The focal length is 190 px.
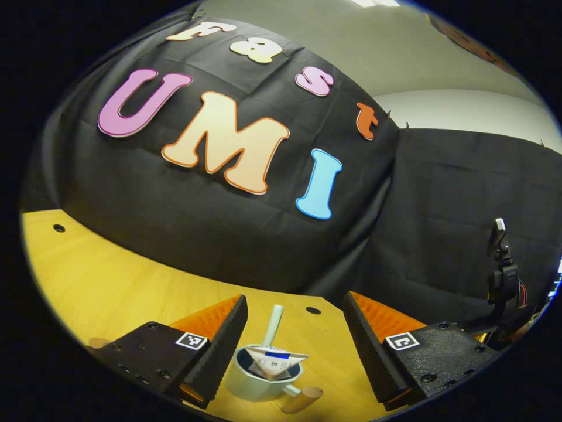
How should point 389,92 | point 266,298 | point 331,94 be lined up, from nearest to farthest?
point 266,298, point 331,94, point 389,92

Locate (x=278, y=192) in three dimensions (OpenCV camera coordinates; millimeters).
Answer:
(-9, -69, 610)

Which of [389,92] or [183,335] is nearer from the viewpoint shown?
[183,335]

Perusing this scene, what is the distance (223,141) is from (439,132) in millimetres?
1079

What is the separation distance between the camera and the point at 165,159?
1.491ft

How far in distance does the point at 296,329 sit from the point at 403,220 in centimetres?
65.7

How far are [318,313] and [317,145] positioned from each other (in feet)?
2.26

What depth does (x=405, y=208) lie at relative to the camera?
70.3 cm

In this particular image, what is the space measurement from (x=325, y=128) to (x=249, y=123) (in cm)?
31.4

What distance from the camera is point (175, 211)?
489 millimetres

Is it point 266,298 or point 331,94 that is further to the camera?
point 331,94

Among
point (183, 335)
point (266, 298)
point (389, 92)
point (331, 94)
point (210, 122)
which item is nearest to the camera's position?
point (183, 335)

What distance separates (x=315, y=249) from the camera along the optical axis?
0.69m

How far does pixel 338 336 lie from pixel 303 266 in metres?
0.34

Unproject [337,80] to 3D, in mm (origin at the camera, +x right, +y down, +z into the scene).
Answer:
(255, -736, 681)

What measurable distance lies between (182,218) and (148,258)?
0.20m

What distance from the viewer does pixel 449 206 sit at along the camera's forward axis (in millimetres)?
541

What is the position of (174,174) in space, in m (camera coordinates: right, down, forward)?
(-0.313, -0.120, 0.475)

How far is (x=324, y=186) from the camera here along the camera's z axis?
0.68 m

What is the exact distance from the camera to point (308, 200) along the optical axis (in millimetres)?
653

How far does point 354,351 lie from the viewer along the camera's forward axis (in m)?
0.29

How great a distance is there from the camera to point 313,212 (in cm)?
66.4
